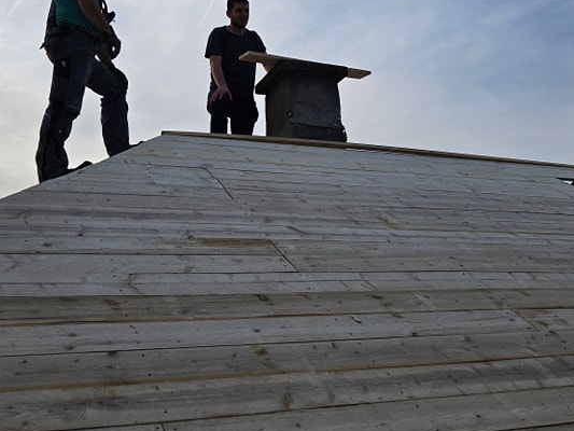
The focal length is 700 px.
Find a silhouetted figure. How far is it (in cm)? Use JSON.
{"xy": [84, 58], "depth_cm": 495.9}
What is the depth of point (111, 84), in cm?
544.3
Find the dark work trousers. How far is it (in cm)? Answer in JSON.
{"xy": [72, 95], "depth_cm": 488.2}
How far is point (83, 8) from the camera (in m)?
4.799
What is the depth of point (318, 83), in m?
6.803
